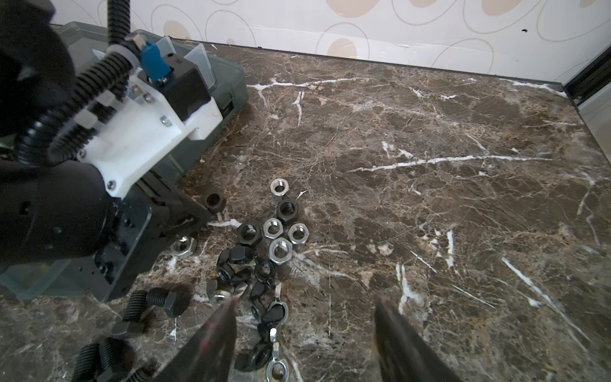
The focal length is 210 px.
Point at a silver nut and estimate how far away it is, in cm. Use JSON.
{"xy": [281, 244], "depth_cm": 22.5}
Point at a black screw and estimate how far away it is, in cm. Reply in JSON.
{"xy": [172, 300], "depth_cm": 18.6}
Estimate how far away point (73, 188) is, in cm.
11.7
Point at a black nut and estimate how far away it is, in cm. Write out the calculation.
Pixel: (287, 208)
Endpoints: (287, 199), (287, 225)
Span in pixels = 225 - 199 = 26 px
Actual span ~ 2.8 cm
Depth = focal length * actual span / span in pixels = 210 * 2.8 / 26 = 22.6 cm
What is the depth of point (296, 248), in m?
0.230
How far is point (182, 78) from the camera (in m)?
0.140
